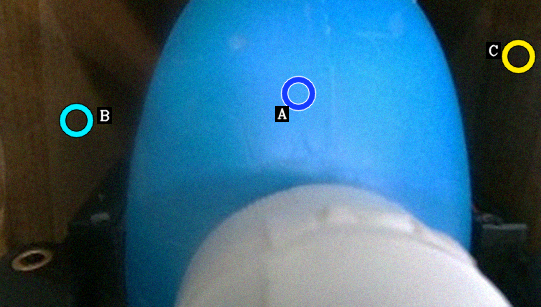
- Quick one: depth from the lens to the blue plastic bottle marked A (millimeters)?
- 70 millimetres.
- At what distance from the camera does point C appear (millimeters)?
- 85 millimetres.
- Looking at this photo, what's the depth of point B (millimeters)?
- 98 millimetres.
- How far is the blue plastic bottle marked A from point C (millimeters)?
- 47 millimetres.
